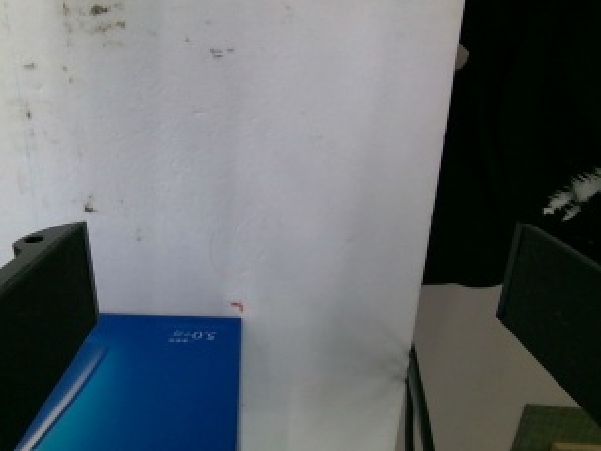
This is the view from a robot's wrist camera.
Q1. How far is the surface at (465,400) from me, looking through this camera? (in millimeters) Answer in JSON.
A1. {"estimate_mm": 1281}

Q2. Tell me the distance from the viewpoint to the surface at (155,28). (in millimeters) Answer in JSON.
A2. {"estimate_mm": 275}

Q3. depth of the surface at (358,220)
(in millimeters) Answer in JSON.
A3. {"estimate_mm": 333}

Q4. depth from camera for the surface at (301,270)
(in millimeters) Answer in JSON.
A4. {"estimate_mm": 339}

